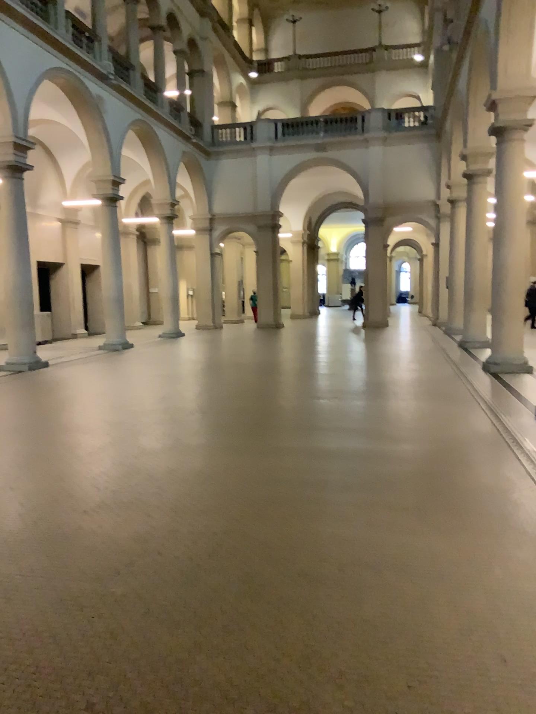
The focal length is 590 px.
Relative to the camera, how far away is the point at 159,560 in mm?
3328

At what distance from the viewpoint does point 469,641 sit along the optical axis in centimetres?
253

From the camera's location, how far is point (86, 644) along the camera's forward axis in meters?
2.56

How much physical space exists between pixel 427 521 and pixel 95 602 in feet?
6.83

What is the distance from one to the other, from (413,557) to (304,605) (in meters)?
0.79

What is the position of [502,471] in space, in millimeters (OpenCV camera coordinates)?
(1870, 970, 4695)

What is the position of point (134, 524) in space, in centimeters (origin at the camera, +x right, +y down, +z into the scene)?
(-86, 114, 385)

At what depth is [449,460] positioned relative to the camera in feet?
16.3

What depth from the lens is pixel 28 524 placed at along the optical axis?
12.7ft

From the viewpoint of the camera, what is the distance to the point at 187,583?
307cm

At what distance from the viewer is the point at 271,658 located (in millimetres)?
2451

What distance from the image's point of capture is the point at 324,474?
15.7 feet

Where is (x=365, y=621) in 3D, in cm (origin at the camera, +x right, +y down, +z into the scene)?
(45, 124, 270)

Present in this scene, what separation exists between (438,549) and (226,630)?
4.57ft

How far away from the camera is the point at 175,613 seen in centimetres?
278
